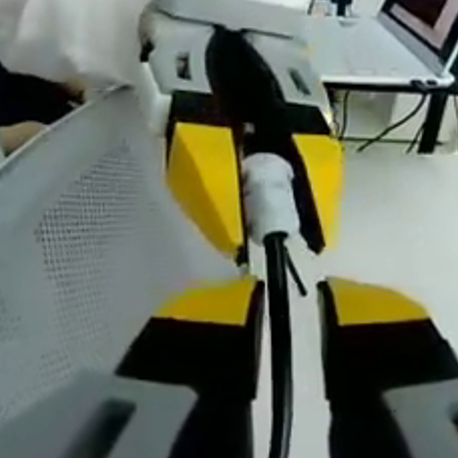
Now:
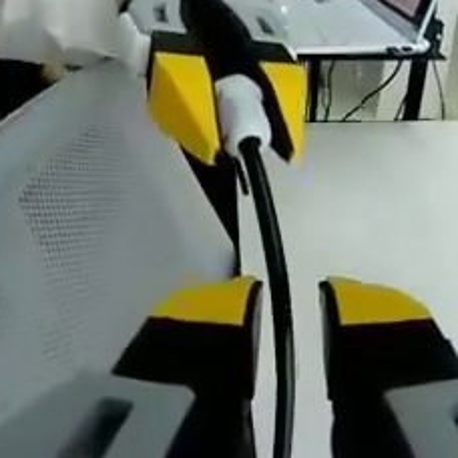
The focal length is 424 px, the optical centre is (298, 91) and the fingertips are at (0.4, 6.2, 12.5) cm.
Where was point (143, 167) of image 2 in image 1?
[158, 195]
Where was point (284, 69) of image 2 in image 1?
[318, 142]
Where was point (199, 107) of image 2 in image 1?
[222, 192]
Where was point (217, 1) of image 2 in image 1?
[248, 48]
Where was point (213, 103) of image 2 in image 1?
[238, 186]
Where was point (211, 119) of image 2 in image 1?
[235, 206]
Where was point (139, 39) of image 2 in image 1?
[159, 96]
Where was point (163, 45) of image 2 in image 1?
[185, 110]
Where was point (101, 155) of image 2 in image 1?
[114, 183]
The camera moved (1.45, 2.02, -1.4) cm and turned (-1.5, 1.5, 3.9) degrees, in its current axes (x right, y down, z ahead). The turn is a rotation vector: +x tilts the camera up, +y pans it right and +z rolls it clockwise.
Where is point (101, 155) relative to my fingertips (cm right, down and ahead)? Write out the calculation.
In image 1: (114, 183)
Lens distortion: too large to triangulate
Depth ~ 27.3 cm
Right of the camera ~ -13.9 cm
Down from the camera ~ 4.5 cm
From the fingertips = (right, down, depth) - fingertips = (-13.9, 4.5, 27.3) - (0.4, 6.2, 12.5) = (-14.3, -1.7, 14.8) cm
Would the fingertips close on that exact spot? no
